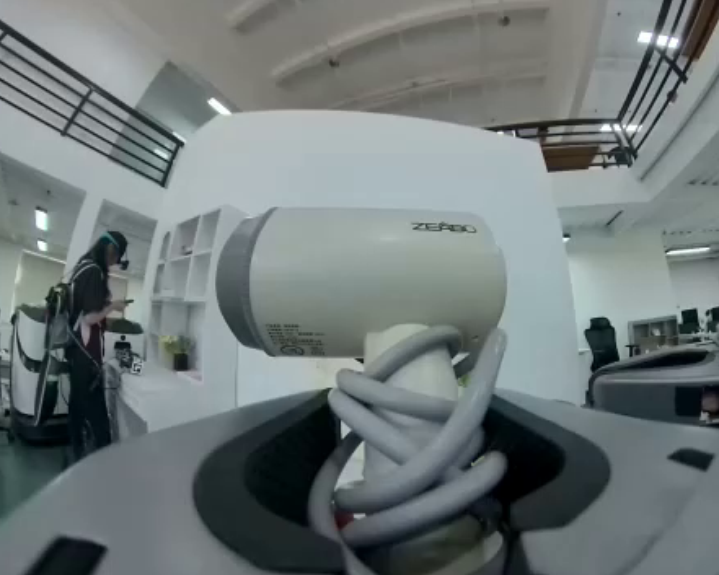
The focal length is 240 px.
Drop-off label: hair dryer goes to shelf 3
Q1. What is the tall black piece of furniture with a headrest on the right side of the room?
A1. An office chair

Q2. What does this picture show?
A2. A beige hair dryer with its grey cord wrapped around the handle stands upright in front of a white partition in an open office, with a person wearing a backpack on the left.

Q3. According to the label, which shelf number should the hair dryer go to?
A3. Shelf 3

Q4. Is the camera closer to the spot at pixel (480, 181) than to the point located at (414, 448)? Yes or no?
A4. No

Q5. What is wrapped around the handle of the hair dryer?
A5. A grey cord

